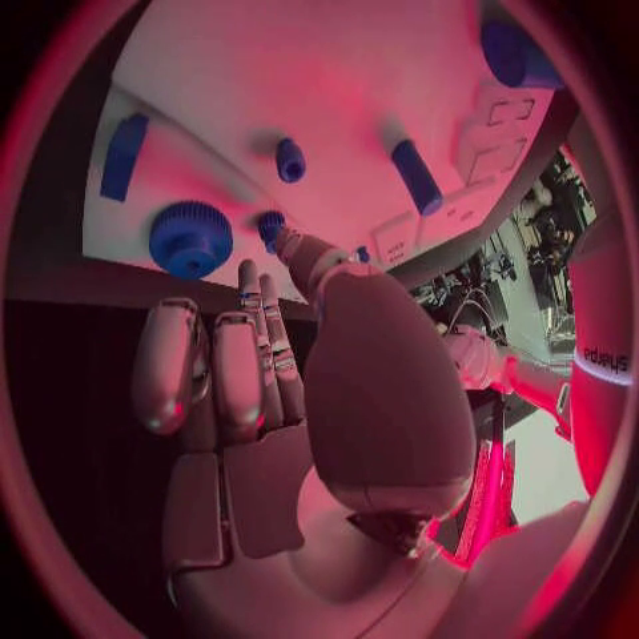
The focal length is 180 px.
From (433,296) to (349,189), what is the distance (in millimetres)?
1731

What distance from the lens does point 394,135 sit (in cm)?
7.8

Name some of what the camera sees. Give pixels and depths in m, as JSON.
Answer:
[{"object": "round blue gear", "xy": [191, 238], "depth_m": 0.095}]

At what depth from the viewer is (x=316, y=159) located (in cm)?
8.9

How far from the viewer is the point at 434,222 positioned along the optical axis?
197mm

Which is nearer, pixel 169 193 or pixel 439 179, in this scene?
pixel 169 193

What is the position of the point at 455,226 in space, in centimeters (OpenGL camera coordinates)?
(23.2, 12.1, -22.4)

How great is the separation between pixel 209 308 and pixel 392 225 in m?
0.262

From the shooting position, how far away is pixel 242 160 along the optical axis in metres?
0.076

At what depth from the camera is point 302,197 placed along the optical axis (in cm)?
11.6

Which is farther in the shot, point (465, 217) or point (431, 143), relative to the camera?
point (465, 217)

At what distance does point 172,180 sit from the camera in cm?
6.7

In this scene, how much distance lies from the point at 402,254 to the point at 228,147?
27.3 centimetres

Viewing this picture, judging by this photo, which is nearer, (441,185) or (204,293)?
(441,185)

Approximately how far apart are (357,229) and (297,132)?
0.121 metres

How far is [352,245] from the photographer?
210 mm

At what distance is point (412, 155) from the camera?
8.0 centimetres

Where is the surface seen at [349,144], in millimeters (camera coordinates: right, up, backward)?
(20, 80, -83)
